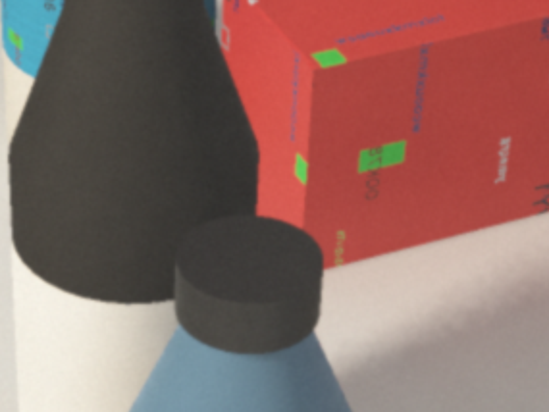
What is the distance between the surface at <81, 70> and the bottle seen at <114, 180>, measured point to point? Don't use digits.
=> one inch
Is the box seen at <434, 81> out past 20 inches from the camera?
=> yes
Need depth of the bottle seen at <114, 180> from the camera. Don't use digits.
=> eighteen inches
Taking depth into account, what's the distance between the box seen at <434, 81> and the surface at <135, 47>? Don't use digits.
=> nine inches
between the surface at <51, 18> and the surface at <74, 162> which is further from camera
=> the surface at <51, 18>
depth from camera for the surface at <430, 172>
Don't use digits.
=> twenty-six inches
Let me know the depth of the surface at <135, 47>. Don't use digits.
=> seventeen inches
What's the distance from my viewpoint to the surface at <522, 108>? Don't use digits.
=> twenty-six inches
